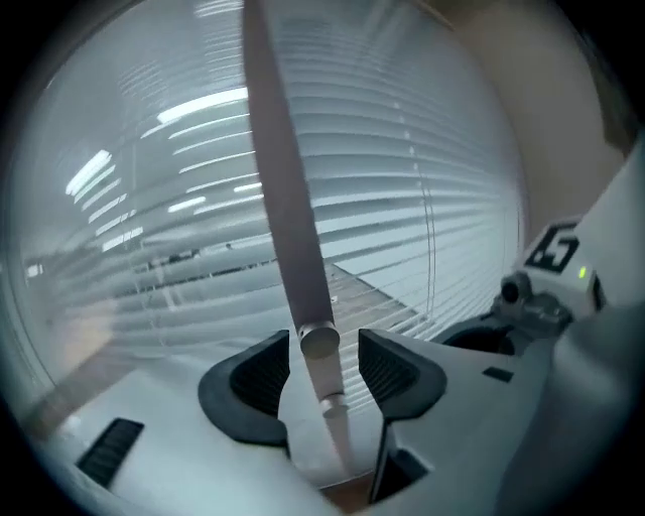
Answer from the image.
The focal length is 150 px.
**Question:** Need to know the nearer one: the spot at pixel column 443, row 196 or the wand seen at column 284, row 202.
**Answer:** the wand seen at column 284, row 202

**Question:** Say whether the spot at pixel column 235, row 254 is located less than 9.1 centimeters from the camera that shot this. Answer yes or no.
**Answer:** no

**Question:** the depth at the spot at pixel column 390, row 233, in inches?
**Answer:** 6.5 inches

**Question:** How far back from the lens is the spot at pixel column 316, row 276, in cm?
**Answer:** 10.4 centimeters

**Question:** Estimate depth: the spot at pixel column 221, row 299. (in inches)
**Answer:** 4.8 inches

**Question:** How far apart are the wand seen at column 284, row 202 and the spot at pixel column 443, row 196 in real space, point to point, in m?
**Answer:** 0.231 meters

